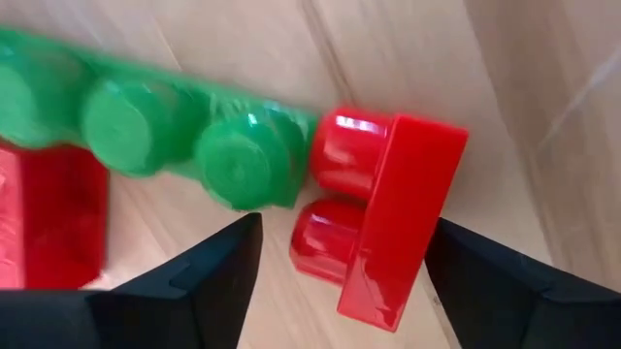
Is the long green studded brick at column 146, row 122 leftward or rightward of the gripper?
Left.
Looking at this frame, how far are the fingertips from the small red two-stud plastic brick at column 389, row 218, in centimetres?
About 3.3 cm.
